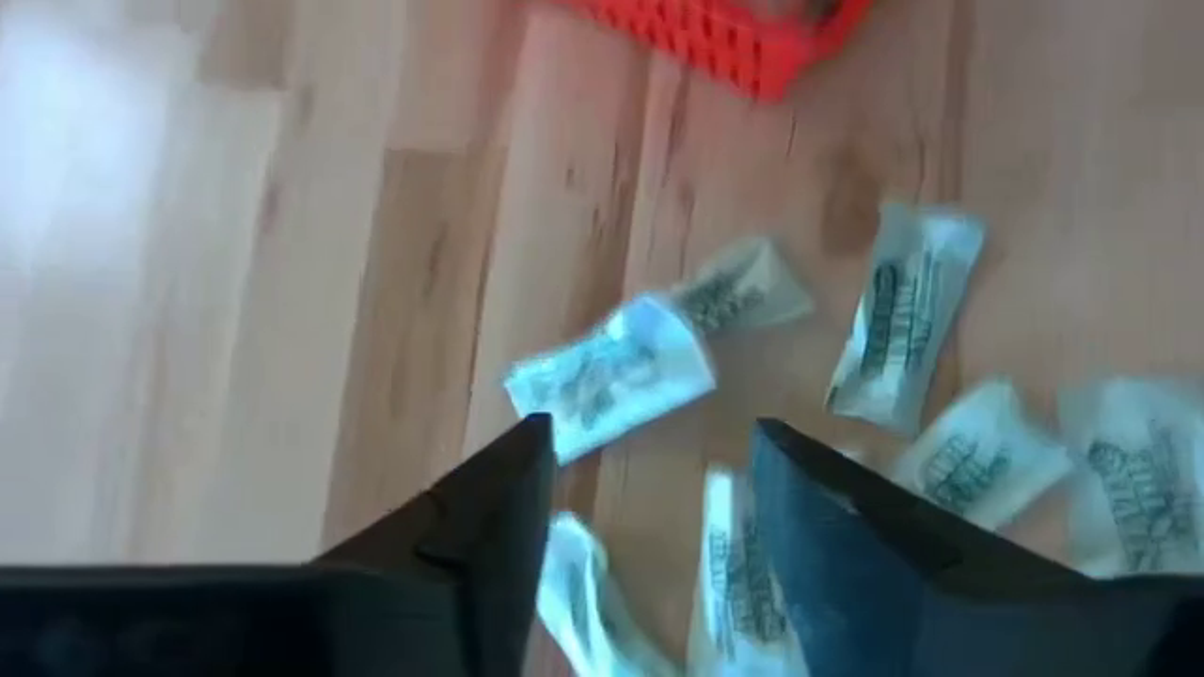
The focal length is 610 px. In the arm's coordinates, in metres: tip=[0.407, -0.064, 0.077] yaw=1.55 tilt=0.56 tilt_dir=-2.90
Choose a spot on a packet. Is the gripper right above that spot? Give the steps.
Packet: pixel (930, 237)
Where the gripper would land: (680, 453)
Gap right in the image ≈ 0.072 m
Gap up in the image ≈ 0.060 m
Image right, in the arm's axes = (cos(yaw), sin(yaw)) = (cos(1.55), sin(1.55)) = (0.021, 1.000)
Image up, in the arm's axes = (-sin(yaw), cos(yaw)) = (-1.000, 0.021)
Move = gap right * image right + gap up * image up = 0.072 * (0.021, 1.000) + 0.060 * (-1.000, 0.021) = (-0.058, 0.073) m
Target = tip + move = (0.407, -0.064) + (-0.058, 0.073) = (0.349, 0.009) m
Distance to move = sqrt((-0.058)^2 + 0.073^2) = 0.093 m
Lined up (within 0.02 m)? 0.093 >= 0.02, so no
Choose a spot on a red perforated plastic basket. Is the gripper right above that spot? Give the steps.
Red perforated plastic basket: pixel (755, 49)
Where the gripper would land: (680, 453)
Gap right in the image ≈ 0.023 m
Gap up in the image ≈ 0.103 m
Image right, in the arm's axes = (cos(yaw), sin(yaw)) = (cos(1.55), sin(1.55)) = (0.021, 1.000)
Image up, in the arm's axes = (-sin(yaw), cos(yaw)) = (-1.000, 0.021)
Move = gap right * image right + gap up * image up = 0.023 * (0.021, 1.000) + 0.103 * (-1.000, 0.021) = (-0.103, 0.025) m
Target = tip + move = (0.407, -0.064) + (-0.103, 0.025) = (0.304, -0.039) m
Distance to move = sqrt((-0.103)^2 + 0.025^2) = 0.106 m
Lined up (within 0.02 m)? 0.106 >= 0.02, so no
